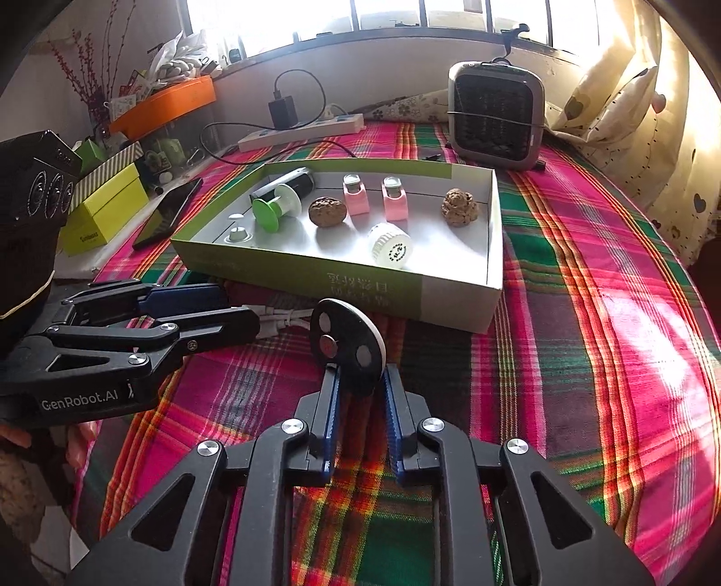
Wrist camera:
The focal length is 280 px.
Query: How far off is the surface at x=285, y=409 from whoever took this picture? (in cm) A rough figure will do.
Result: It's roughly 13cm from the lens.
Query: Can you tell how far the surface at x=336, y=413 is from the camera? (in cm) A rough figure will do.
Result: That's 9cm.
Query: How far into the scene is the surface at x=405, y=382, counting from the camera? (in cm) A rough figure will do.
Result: 13cm.
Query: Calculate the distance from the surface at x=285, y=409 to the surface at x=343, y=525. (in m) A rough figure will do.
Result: Approximately 0.06m.
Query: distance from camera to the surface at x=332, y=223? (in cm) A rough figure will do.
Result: Its depth is about 21cm.
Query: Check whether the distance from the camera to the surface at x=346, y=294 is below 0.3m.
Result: Yes.
